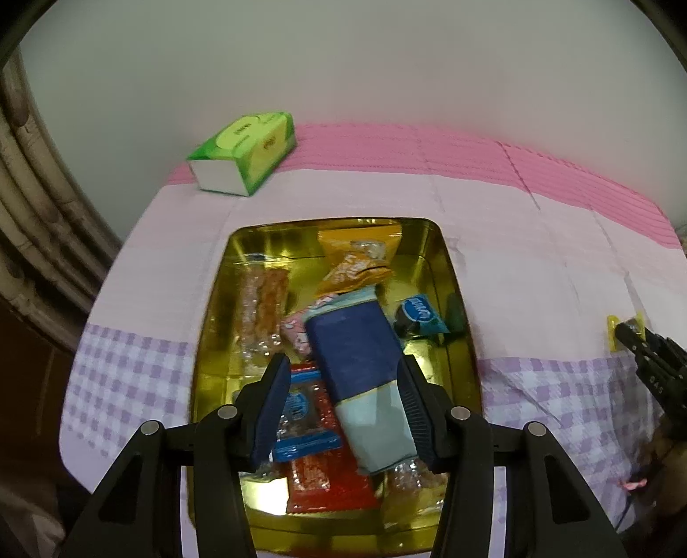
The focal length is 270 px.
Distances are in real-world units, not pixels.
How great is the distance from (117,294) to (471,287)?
1.315 feet

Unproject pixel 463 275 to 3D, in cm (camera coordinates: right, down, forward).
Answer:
(11.4, -0.4, 24.2)

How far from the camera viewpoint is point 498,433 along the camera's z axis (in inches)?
2.48

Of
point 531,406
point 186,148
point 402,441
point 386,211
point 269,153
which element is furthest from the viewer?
point 186,148

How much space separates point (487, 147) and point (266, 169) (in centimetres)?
36.5

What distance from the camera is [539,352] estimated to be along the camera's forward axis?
0.191m

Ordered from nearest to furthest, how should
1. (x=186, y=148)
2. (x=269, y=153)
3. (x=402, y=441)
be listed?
(x=402, y=441) < (x=269, y=153) < (x=186, y=148)

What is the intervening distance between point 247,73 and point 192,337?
0.423 meters

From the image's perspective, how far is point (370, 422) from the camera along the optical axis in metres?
0.141

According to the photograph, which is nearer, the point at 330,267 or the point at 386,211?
the point at 330,267

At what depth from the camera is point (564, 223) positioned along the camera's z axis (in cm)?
28.5

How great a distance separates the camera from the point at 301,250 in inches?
9.56

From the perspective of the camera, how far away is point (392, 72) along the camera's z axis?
335 mm

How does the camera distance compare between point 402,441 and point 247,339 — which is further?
point 247,339

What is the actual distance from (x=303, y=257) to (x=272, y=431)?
0.185 metres

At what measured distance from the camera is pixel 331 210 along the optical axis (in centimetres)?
29.9

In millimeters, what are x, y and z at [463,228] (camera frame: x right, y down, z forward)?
(133, -57, 277)

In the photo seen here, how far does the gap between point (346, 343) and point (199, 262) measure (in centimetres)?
19.6

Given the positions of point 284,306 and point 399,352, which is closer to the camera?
point 399,352

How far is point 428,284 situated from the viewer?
0.777 feet

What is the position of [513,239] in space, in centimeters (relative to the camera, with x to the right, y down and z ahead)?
(19.6, -4.7, 26.6)

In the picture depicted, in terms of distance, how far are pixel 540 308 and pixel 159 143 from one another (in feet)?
2.370

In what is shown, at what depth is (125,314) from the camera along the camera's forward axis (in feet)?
0.763
